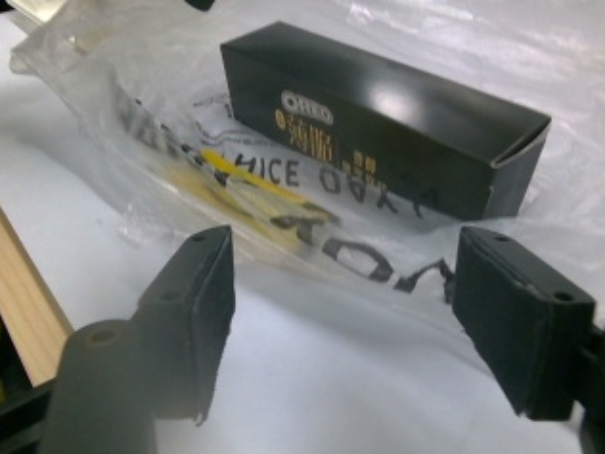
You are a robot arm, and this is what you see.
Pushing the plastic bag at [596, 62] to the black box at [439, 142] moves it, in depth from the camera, closer
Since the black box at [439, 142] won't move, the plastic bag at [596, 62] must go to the left in the image to meet it.
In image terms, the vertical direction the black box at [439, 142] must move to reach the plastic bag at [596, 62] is up.
